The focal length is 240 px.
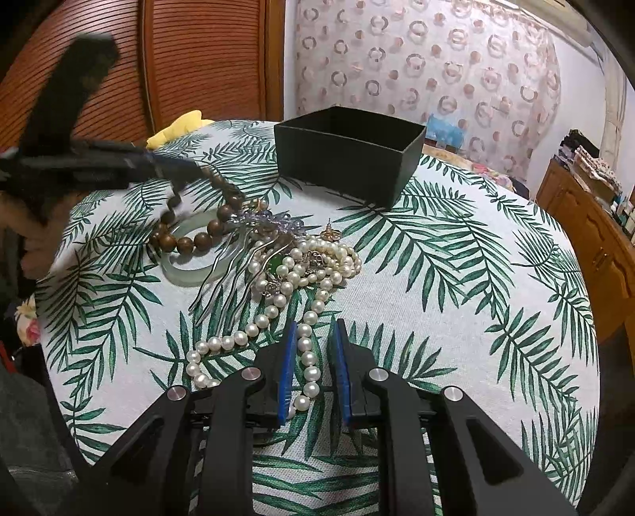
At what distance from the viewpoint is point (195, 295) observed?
5.71 inches

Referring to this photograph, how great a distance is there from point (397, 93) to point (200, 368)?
7.135 feet

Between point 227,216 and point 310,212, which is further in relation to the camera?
point 310,212

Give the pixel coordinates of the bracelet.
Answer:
(195, 240)

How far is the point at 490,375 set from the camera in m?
0.107

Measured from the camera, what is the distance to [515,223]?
0.211 m

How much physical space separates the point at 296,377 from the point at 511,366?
134 millimetres

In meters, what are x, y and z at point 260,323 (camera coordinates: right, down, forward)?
(-0.030, 0.030, 0.129)

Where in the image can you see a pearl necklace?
(301, 278)

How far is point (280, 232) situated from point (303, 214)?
49 mm

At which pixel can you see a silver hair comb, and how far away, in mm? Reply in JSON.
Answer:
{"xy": [238, 258], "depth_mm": 166}

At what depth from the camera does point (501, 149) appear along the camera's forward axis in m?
1.350

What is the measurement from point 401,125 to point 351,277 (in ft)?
0.723

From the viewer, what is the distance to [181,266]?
6.34 inches

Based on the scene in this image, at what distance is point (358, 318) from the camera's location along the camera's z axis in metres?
0.137

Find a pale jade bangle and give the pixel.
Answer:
(186, 274)

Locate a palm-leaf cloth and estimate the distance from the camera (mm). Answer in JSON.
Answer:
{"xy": [456, 278], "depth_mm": 157}

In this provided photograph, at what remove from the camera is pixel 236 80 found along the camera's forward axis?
935mm

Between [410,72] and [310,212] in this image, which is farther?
[410,72]

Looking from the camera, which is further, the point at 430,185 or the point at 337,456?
the point at 430,185

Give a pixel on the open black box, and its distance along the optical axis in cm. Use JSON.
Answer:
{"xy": [349, 155], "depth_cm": 19.2}

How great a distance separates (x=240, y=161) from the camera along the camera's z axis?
0.280 meters

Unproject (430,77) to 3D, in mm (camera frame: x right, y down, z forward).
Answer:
(894, -1486, 1318)
